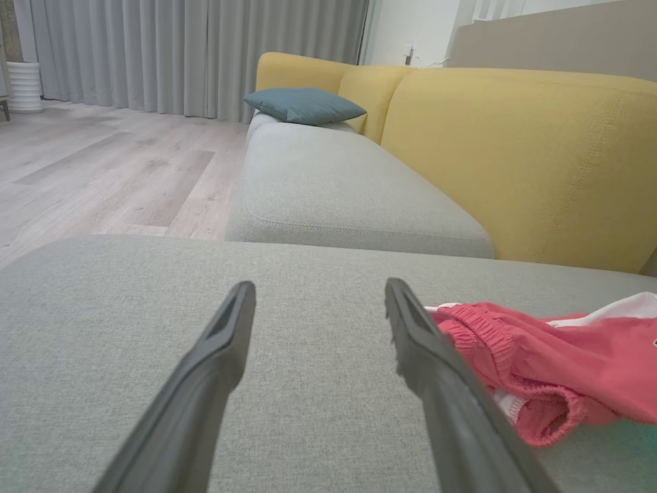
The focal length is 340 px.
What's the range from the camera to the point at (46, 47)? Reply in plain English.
Its depth is about 293 centimeters.
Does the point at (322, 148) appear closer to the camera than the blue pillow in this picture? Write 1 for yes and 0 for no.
1
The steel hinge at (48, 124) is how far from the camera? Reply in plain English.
This photo doesn't show any steel hinge.
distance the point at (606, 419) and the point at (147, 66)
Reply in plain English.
Around 392 centimeters, point to point.
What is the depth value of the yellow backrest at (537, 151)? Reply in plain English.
Estimated at 69 centimeters.
